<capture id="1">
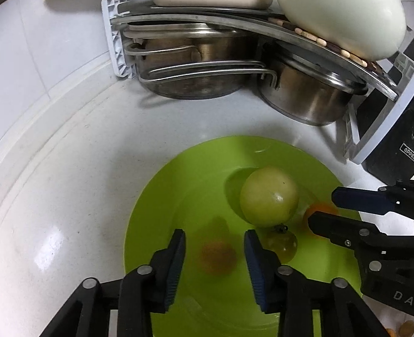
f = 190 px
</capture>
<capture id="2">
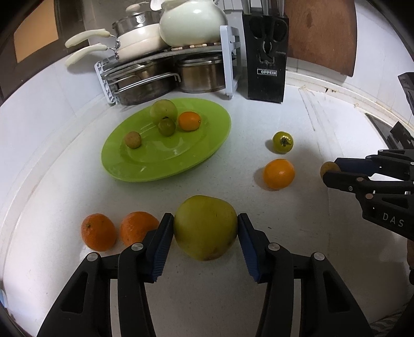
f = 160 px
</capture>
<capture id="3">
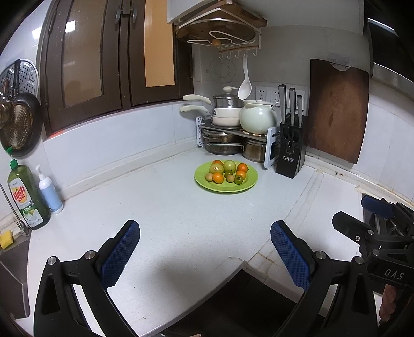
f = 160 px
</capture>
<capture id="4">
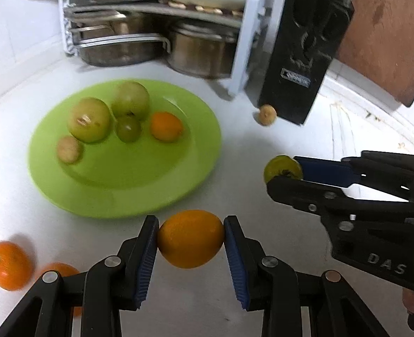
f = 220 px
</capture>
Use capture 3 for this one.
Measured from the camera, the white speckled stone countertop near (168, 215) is 0.406 m away.
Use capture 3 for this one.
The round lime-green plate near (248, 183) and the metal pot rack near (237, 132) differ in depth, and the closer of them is the round lime-green plate.
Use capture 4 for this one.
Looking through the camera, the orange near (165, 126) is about 0.218 m away.
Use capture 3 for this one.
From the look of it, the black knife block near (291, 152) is 0.517 m from the camera.
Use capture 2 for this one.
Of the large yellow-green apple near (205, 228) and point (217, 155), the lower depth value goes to the large yellow-green apple near (205, 228).
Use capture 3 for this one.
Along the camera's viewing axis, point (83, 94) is 0.442 m out.
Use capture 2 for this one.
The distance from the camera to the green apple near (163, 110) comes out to 0.245 m.
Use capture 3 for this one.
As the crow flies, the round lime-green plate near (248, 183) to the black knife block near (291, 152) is 0.206 m.
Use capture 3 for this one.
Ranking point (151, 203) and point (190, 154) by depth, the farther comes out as point (190, 154).
